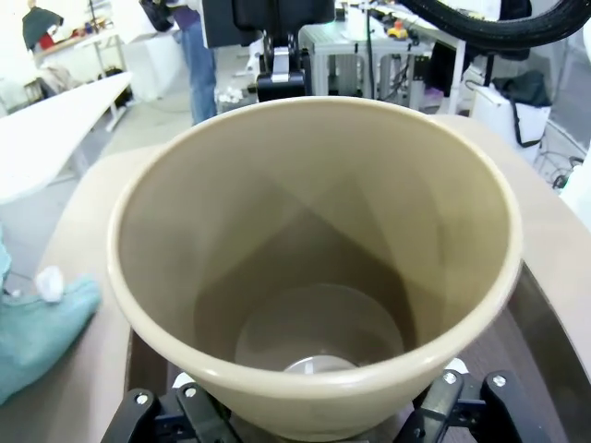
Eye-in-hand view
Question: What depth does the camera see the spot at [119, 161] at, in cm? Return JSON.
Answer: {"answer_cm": 42.5}

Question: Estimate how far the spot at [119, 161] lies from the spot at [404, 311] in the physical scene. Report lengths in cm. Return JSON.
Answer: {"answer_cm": 43.6}

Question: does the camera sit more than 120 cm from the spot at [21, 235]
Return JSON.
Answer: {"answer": true}

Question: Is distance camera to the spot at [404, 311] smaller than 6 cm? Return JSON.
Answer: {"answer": false}

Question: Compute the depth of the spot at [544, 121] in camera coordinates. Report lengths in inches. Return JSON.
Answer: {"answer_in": 63.4}

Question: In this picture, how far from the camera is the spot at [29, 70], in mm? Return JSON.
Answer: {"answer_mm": 3147}

